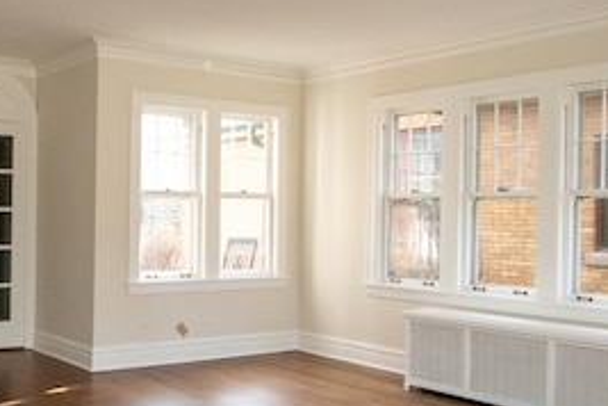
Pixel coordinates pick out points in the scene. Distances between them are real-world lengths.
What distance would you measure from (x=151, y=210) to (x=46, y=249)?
41.1 inches

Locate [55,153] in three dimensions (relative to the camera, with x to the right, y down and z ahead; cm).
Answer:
(-213, -42, 711)

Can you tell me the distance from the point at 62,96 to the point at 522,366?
413cm

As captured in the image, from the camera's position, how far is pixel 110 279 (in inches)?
262

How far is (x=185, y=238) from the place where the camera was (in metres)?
7.23

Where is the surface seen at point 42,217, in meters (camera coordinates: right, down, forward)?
(-2.31, 0.13, 7.29)

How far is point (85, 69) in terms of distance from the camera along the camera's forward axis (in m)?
6.73

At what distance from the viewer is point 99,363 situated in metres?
6.54

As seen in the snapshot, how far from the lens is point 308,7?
5.60m

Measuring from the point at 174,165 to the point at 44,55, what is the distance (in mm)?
1438

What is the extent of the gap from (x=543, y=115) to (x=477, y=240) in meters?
1.08

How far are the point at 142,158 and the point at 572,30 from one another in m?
3.26

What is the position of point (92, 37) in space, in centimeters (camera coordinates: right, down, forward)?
(-163, -127, 641)

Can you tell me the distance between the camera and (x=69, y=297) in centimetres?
688

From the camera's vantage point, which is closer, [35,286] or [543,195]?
[543,195]

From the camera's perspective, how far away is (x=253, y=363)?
712 cm

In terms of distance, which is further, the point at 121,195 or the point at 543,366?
the point at 121,195

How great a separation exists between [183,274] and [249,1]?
267 cm

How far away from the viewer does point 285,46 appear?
6828 mm

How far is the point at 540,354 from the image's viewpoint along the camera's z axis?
18.7ft
